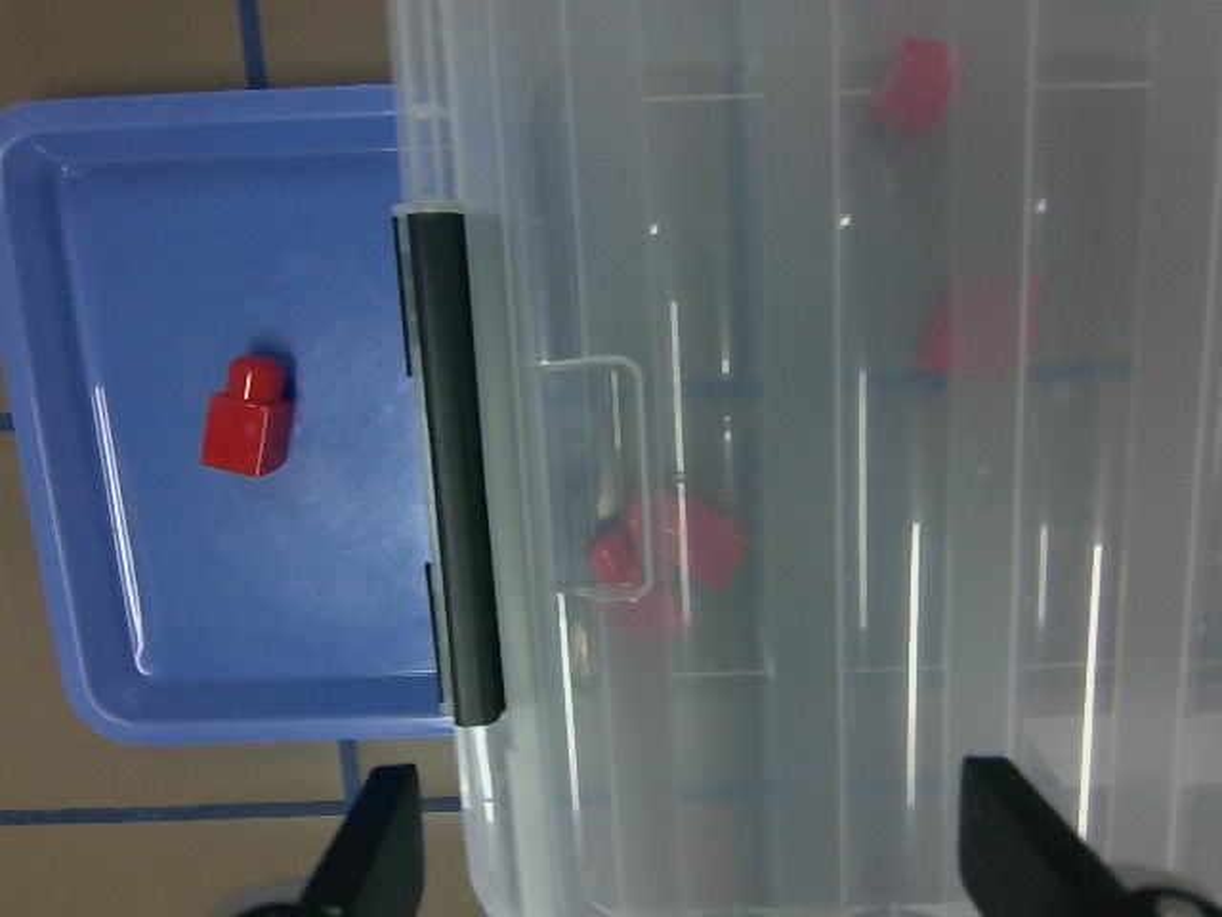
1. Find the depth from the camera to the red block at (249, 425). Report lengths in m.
0.438 meters
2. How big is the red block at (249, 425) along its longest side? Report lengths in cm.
5.9 centimeters
